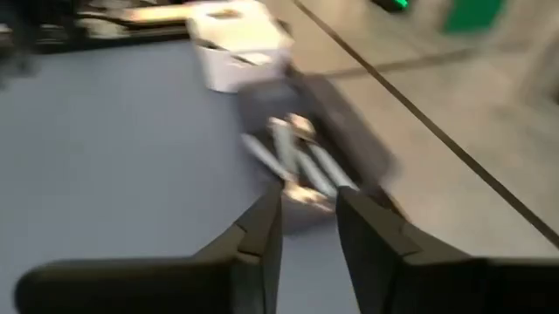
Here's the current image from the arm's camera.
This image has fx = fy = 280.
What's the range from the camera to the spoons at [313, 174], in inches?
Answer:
I'd estimate 14.7 in.
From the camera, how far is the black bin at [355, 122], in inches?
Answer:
Looks like 13.9 in.
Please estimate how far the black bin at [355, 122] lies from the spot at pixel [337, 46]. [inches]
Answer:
Just about 92.4 in.
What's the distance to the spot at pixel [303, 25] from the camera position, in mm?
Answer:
It's 2723 mm away.
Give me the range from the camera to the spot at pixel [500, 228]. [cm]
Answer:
That's 135.8 cm.
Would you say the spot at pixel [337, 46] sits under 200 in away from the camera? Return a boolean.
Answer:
true
